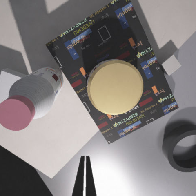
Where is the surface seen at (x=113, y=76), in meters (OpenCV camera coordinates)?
(0.023, -0.031, 0.244)

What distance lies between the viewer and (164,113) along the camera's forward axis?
30.8cm

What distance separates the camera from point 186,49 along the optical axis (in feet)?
0.991

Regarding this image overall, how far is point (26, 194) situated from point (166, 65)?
2.470ft

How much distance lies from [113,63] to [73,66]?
0.069 m

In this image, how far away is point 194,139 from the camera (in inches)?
14.10

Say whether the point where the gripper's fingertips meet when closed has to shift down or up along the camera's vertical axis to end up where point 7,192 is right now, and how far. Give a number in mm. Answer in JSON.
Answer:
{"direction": "down", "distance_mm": 316}

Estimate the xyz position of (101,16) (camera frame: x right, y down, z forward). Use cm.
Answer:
(0.5, -12.2, 25.2)

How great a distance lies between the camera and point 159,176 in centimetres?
38.0

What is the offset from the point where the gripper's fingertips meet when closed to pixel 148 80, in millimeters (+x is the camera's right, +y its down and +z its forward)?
(94, -71, 175)

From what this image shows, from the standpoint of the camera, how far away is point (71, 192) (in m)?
0.373

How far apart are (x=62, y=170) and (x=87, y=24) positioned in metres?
0.293

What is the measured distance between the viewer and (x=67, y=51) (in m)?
0.262

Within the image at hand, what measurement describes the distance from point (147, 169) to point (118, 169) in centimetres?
6.5

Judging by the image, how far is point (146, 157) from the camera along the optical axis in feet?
1.186

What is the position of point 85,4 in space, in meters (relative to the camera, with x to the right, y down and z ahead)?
(-0.021, -0.149, 0.265)

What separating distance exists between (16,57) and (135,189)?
14.65 inches

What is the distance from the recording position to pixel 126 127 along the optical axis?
0.310 meters

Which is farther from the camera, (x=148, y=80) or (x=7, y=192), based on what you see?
(x=7, y=192)

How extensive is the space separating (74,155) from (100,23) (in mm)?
258

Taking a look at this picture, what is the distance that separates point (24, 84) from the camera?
0.169 metres
